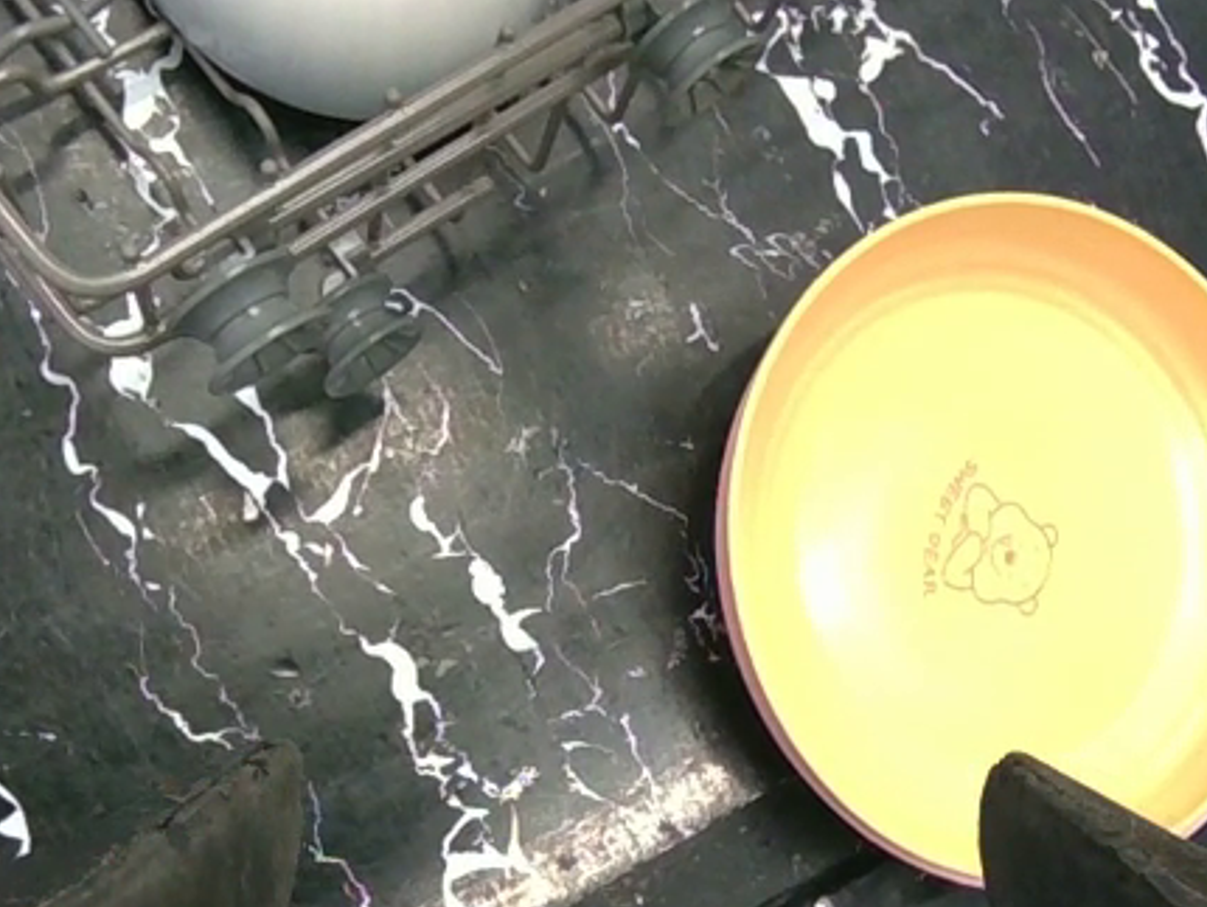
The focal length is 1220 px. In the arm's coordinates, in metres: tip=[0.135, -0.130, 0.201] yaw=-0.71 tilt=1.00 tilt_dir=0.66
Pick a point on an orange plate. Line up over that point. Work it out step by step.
Orange plate: at (1020, 518)
Spot straight below the gripper: (438, 758)
Gap right in the image: about 0.174 m
Gap up in the image: about 0.073 m
Image right, in the arm's axes = (cos(yaw), sin(yaw)) = (cos(-0.71), sin(-0.71)) = (0.758, -0.652)
Image up, in the arm's axes = (-sin(yaw), cos(yaw)) = (0.652, 0.758)
Move = gap right * image right + gap up * image up = 0.174 * (0.758, -0.652) + 0.073 * (0.652, 0.758) = (0.179, -0.058) m
Target = tip + move = (0.135, -0.130) + (0.179, -0.058) = (0.314, -0.188) m
Length of the move = sqrt(0.179^2 + (-0.058)^2) = 0.188 m
Lined up before moving (within 0.02 m)? 0.188 >= 0.02, so no
